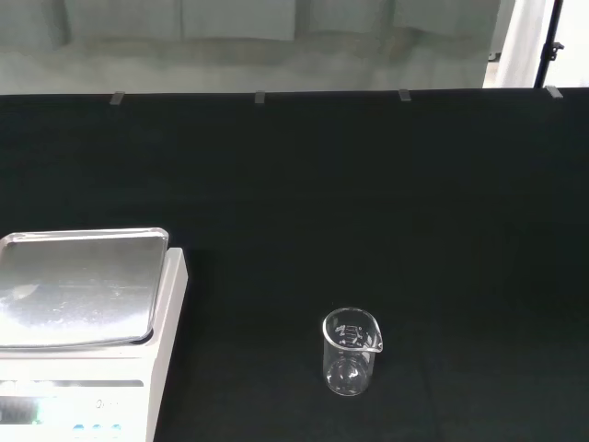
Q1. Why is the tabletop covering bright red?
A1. It isn't red; it's black.

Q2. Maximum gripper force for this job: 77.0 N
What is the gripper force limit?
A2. 77.0 N

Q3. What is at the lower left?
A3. It is a white digital scale with a metal pan.

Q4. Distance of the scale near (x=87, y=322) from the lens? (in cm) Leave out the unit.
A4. 54.1

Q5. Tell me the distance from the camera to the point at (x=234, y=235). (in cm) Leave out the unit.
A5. 74.6

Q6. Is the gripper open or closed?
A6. The gripper can't be seen in this photo, so I can't tell.

